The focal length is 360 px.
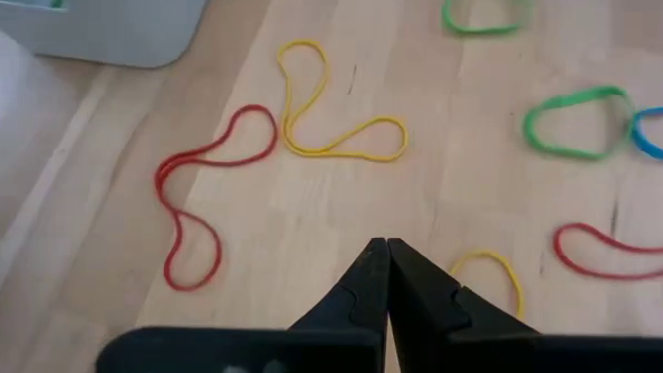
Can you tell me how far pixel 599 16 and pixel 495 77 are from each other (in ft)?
0.31

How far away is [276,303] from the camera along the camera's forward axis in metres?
0.19

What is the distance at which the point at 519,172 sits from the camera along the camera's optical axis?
207 millimetres

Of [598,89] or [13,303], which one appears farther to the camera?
[598,89]

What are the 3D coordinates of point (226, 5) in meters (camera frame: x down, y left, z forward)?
(-0.131, 0.076, 0.264)

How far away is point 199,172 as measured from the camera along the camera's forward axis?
0.708ft

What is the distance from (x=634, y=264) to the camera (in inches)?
7.31

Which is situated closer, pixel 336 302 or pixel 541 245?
pixel 336 302

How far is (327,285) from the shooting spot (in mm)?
189

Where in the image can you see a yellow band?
[330, 145]

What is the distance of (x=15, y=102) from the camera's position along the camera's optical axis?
0.789 ft

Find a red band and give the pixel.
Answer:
(161, 181)

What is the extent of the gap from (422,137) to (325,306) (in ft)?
0.56

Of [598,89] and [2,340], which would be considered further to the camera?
[598,89]

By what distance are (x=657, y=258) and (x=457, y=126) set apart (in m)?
0.13

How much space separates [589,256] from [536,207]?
0.120 ft

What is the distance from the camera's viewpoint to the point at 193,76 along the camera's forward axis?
242 millimetres

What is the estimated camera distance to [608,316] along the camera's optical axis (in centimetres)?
17.7

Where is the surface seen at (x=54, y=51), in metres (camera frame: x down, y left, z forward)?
(-0.089, 0.183, 0.243)
